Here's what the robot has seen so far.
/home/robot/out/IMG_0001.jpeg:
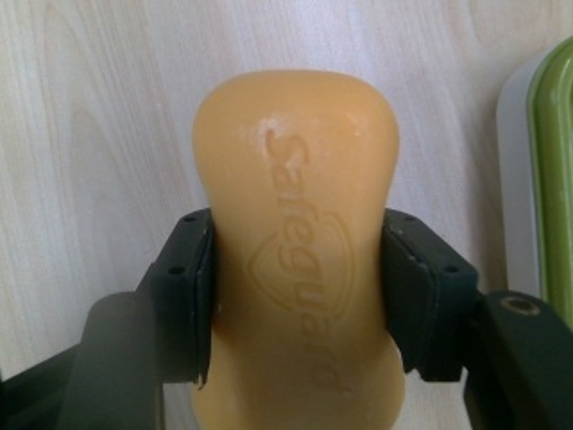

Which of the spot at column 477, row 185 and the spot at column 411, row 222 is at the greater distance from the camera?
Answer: The spot at column 477, row 185.
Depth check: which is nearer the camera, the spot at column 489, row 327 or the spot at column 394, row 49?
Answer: The spot at column 489, row 327.
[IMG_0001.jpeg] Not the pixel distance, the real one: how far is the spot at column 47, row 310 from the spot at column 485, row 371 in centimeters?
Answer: Roughly 16.5 centimeters.
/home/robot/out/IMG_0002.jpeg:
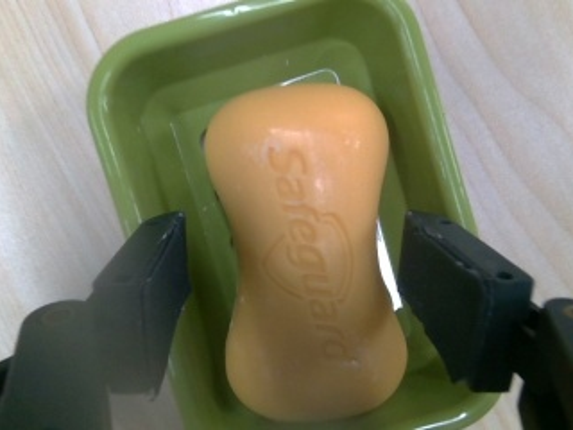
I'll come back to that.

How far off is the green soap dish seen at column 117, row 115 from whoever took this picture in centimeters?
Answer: Roughly 10.2 centimeters.
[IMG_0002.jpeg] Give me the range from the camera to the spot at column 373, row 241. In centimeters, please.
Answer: Roughly 8.6 centimeters.
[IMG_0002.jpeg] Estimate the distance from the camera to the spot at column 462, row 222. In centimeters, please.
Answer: Roughly 9.9 centimeters.
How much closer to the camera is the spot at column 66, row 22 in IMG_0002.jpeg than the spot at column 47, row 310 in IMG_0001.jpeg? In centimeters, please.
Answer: 2.8 centimeters.
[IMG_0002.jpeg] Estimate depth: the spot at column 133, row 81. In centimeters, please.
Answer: Roughly 10.5 centimeters.
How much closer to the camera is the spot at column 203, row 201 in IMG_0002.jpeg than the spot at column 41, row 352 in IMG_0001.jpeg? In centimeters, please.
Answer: 3.3 centimeters.
